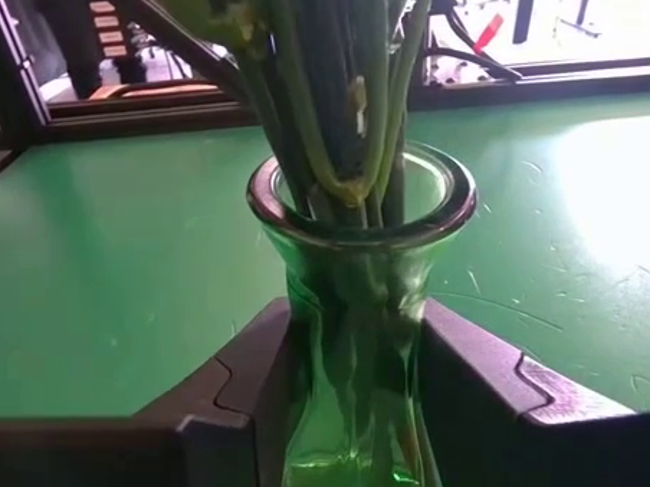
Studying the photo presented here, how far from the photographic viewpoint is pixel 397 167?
0.077 meters

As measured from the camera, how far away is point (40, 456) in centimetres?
3.4

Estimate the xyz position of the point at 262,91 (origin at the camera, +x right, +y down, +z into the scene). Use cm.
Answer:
(-0.9, -2.3, 6.9)

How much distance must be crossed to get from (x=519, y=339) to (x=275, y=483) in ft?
0.536

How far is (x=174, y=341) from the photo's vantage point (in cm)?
22.4

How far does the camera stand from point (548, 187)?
0.323 metres

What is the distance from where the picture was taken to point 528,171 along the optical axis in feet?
1.130

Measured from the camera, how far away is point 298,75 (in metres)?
0.065

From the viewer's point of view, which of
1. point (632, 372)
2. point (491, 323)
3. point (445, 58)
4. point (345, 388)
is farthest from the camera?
point (445, 58)

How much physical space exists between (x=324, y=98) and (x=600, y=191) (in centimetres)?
31.0

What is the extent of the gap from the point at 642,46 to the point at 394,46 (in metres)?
0.601

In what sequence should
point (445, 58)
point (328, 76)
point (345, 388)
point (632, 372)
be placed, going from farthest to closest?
point (445, 58), point (632, 372), point (345, 388), point (328, 76)

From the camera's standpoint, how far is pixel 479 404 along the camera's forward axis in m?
0.071

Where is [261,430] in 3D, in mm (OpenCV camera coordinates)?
(-9, 27, 67)

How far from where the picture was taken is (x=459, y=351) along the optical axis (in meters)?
0.078

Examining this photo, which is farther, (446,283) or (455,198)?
(446,283)

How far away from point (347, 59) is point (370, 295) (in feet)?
0.123

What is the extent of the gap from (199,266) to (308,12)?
229mm

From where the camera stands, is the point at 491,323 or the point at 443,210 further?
the point at 491,323

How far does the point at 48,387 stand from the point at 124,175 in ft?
0.718

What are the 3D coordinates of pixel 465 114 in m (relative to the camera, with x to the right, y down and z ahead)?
(0.135, -0.125, 0.451)

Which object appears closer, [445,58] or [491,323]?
[491,323]

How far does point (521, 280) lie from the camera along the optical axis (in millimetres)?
246
